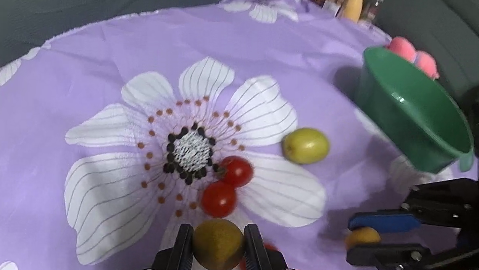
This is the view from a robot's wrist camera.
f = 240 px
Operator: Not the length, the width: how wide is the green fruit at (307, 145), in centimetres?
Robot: around 3.3cm
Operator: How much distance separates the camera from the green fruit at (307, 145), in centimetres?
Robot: around 19.9cm
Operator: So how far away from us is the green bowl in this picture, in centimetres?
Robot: around 29.8cm
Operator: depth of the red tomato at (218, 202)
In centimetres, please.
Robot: around 16.9cm
